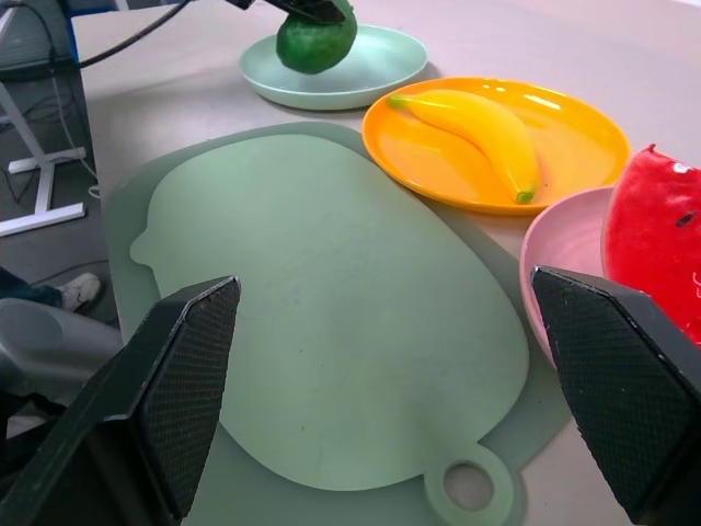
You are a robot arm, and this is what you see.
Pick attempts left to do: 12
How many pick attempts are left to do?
12 pick attempts

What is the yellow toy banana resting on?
An orange plate

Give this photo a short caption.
Toy food and plates on a tabletop

Are the camera and the banana at (479, 125) less than 5in apart?
No

Farther one, the spot at (540, 169) or the spot at (45, 313)?
I'd go with the spot at (45, 313).

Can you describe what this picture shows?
Two black gripper fingers reach over a pale table with a green cutting board, colorful plates, and toy-like fruit, including a banana and a slice of watermelon.

Let me know the depth of the spot at (413, 225).
10.8in or so.

How far is the banana at (479, 125) away from the spot at (45, 313)?
Roughly 17.7in in a straight line.

